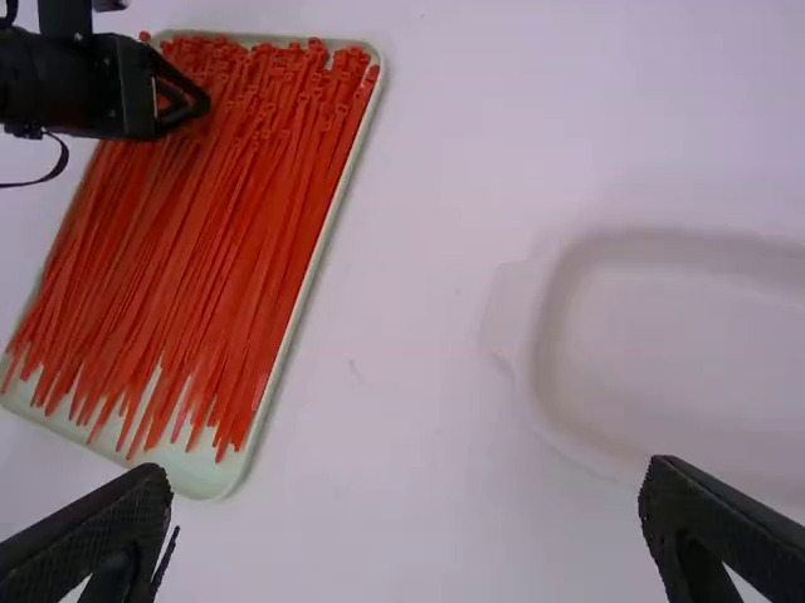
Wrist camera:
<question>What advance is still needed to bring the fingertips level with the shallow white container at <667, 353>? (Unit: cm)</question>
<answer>About 17.9 cm</answer>
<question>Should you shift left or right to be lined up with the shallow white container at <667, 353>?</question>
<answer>Right</answer>
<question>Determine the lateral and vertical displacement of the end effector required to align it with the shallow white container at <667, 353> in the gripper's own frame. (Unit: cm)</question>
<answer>Right by 15.4 cm / down by 7.8 cm</answer>
